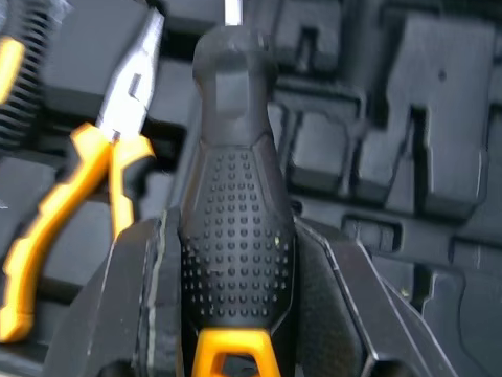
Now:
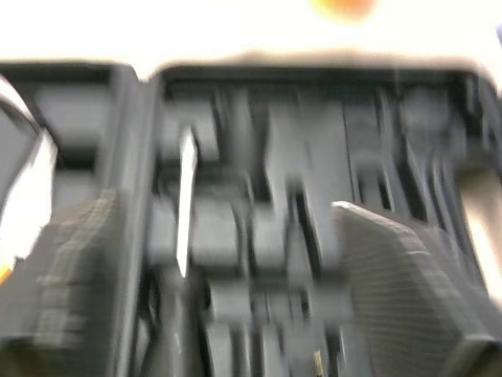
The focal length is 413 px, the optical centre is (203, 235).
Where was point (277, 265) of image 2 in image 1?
[378, 195]
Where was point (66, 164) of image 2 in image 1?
[166, 53]
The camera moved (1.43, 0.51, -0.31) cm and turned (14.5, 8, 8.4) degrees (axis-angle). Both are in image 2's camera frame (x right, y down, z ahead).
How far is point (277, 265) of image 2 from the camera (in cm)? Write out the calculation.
In image 1: (378, 195)
Lens distortion: small
Corrected for the turn = (378, 195) rotated by (-14.5, -8, -8.4) degrees = (314, 279)
Parallax in x = 314 - 277 = 37 px
Pixels from centre = 314 - 203 = 111 px
Depth = (focal length * move right - pixels from centre * move ahead) / parallax = (413 * 1.43 - 111 * (-0.31)) / 37 = (590.59 - (-34.41)) / 37 = 625 / 37 = 16.9 cm
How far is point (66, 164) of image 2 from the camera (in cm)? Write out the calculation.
In image 1: (166, 53)
Lens distortion: small
Corrected for the turn = (166, 53) rotated by (-14.5, -8, -8.4) degrees = (94, 175)
Parallax in x = 94 - 66 = 28 px
Pixels from centre = 94 - 203 = -109 px
Depth = (focal length * move right - pixels from centre * move ahead) / parallax = (413 * 1.43 - (-109) * (-0.31)) / 28 = (590.59 - 33.79) / 28 = 556.8 / 28 = 19.9 cm
